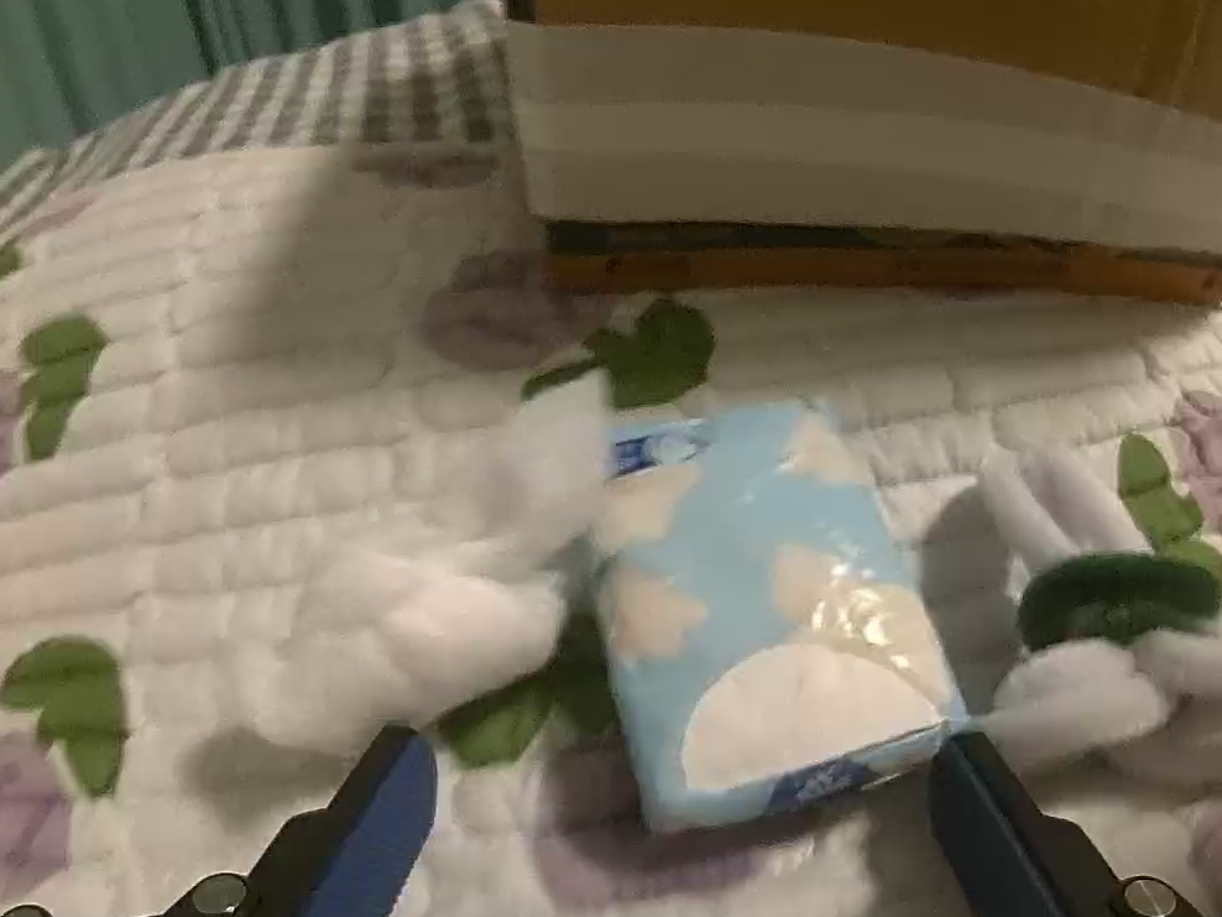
the light blue tissue pack, width
Answer in a sentence.
I'd estimate 2.1 in.

Camera-to-white quilt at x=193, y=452 range? Answer in a sentence.
The depth is 5.8 in.

what's the real distance the light blue tissue pack at x=768, y=607 to the white quilt at x=193, y=452
Tell me briefly.
Looks like 5.2 in.

